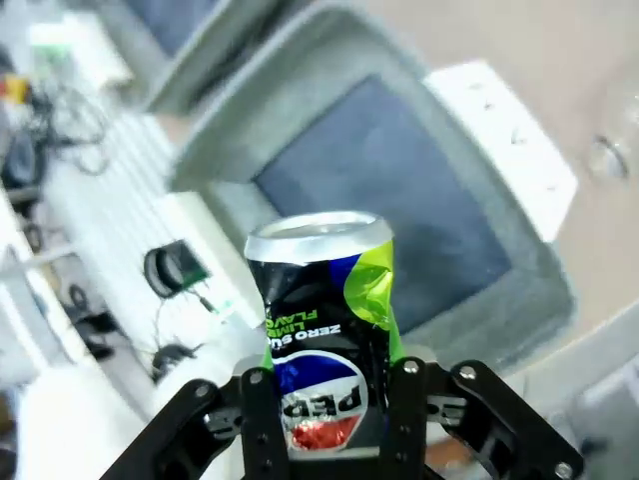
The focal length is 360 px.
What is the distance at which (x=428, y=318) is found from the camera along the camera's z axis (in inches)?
12.39

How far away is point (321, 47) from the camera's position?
0.254 meters

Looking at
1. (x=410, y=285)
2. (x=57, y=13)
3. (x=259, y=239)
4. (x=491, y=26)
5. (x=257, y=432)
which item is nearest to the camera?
(x=257, y=432)

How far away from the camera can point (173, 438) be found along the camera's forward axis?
85 millimetres

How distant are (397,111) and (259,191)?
148 millimetres

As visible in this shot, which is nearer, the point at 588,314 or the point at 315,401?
the point at 315,401

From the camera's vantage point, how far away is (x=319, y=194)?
327mm

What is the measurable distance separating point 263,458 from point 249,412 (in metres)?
0.017

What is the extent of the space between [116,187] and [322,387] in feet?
2.079

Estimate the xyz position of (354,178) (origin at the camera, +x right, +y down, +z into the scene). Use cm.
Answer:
(3.6, -6.3, 31.1)

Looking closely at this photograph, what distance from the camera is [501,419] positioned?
0.263 ft

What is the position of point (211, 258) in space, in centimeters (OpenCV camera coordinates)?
(-7.7, 0.6, 26.6)

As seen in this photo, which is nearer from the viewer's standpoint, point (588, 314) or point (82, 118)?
point (588, 314)

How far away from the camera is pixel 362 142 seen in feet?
0.977

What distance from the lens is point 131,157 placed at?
571mm

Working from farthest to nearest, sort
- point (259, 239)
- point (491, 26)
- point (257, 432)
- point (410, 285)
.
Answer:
point (410, 285) → point (491, 26) → point (259, 239) → point (257, 432)

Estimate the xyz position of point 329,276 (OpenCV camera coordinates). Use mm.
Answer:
(5, 8, 108)

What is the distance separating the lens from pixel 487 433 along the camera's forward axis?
0.086m

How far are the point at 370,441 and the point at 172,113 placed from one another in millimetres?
341

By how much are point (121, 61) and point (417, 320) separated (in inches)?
15.24

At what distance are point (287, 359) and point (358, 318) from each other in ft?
0.085

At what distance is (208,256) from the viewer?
26.7 centimetres

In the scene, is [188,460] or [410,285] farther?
[410,285]
